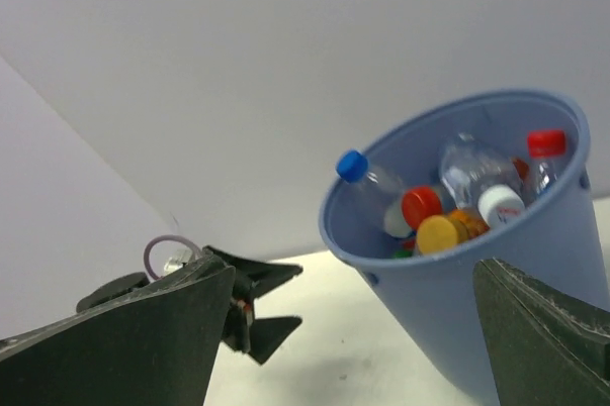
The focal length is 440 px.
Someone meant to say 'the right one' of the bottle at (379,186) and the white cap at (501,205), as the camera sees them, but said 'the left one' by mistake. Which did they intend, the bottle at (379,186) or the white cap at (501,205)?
the white cap
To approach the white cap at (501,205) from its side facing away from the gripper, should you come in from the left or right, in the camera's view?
right
